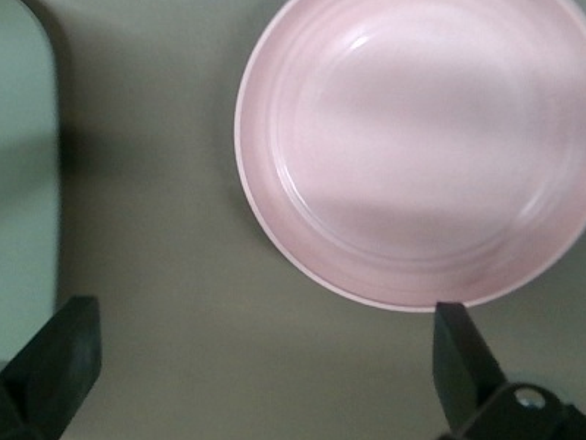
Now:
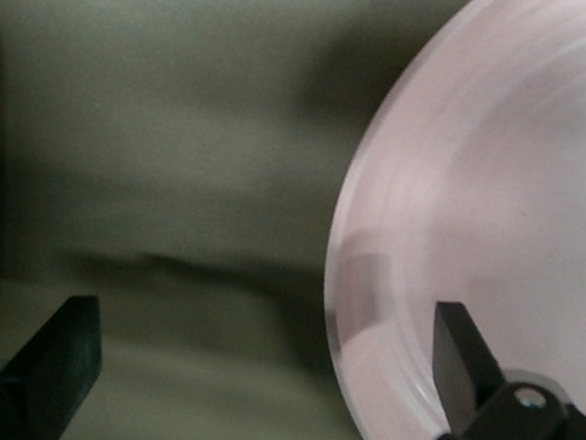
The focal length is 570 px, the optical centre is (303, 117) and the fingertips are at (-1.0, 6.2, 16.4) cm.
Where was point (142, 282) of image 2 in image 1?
[151, 183]
